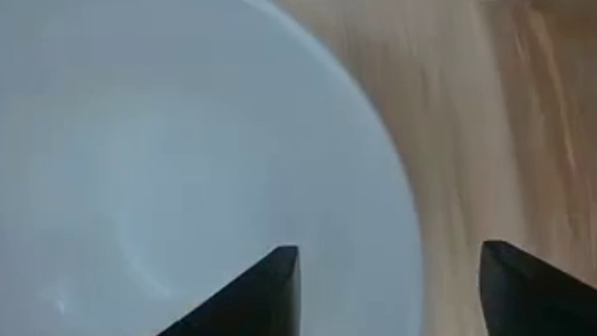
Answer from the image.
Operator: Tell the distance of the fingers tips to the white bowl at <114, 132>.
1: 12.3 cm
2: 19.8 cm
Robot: 1
